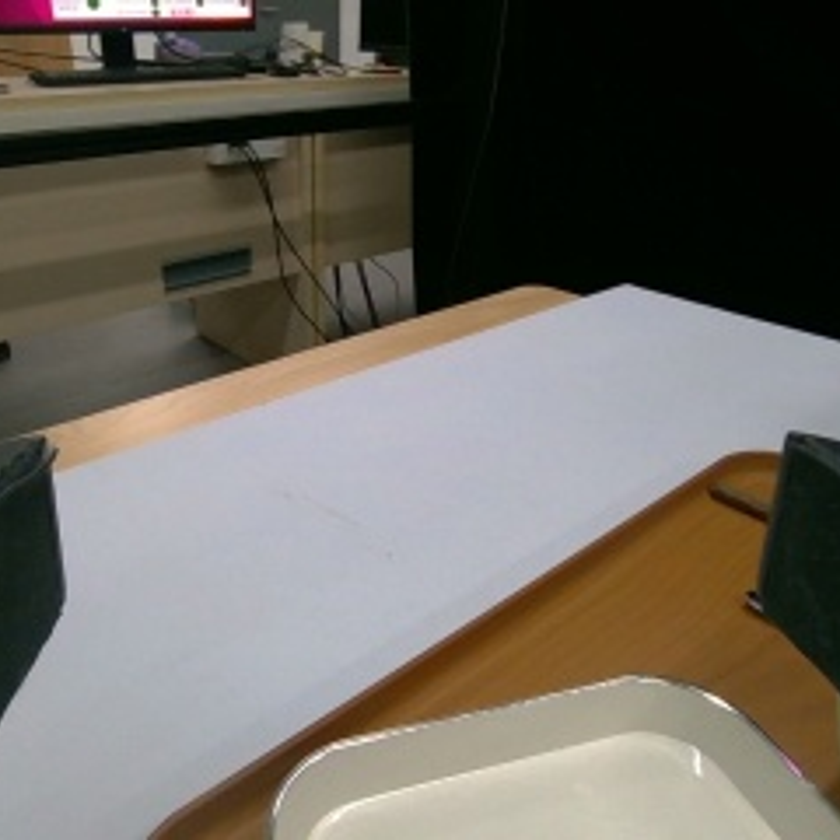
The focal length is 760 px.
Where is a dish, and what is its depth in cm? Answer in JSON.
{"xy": [621, 757], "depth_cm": 23.9}
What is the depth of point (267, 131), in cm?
122.8
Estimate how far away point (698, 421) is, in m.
0.451
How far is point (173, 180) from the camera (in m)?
1.434
